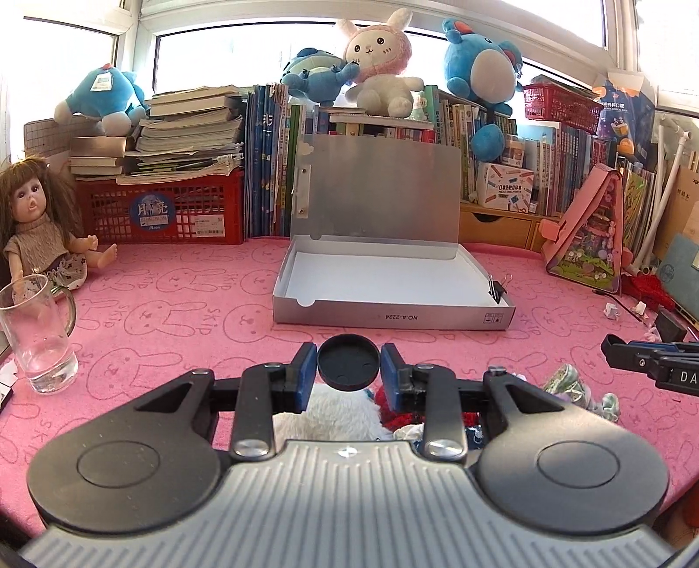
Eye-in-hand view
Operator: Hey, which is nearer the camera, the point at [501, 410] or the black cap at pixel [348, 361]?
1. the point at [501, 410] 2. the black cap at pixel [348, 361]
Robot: 1
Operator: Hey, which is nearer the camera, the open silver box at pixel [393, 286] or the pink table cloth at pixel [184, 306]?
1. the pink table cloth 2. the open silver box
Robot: 1
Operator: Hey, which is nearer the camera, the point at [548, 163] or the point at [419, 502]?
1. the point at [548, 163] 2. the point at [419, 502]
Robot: 2
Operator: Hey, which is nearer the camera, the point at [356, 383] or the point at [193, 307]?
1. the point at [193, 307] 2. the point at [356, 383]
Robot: 2
